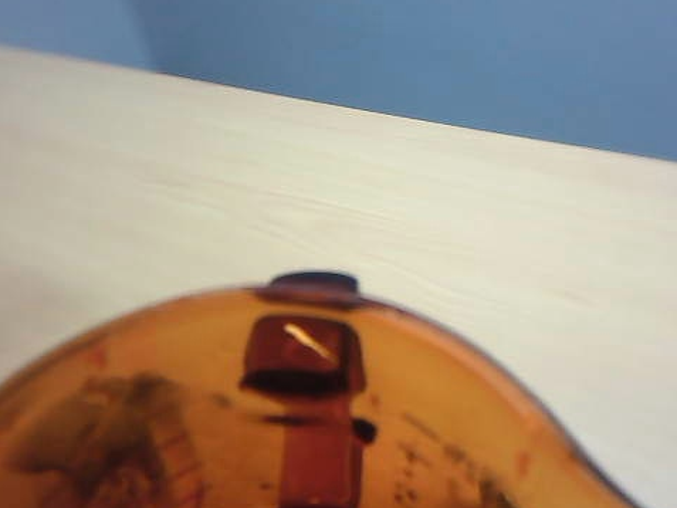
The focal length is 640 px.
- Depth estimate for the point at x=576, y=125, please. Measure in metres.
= 1.681
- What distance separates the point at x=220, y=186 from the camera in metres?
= 0.611
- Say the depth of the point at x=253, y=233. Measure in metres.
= 0.546
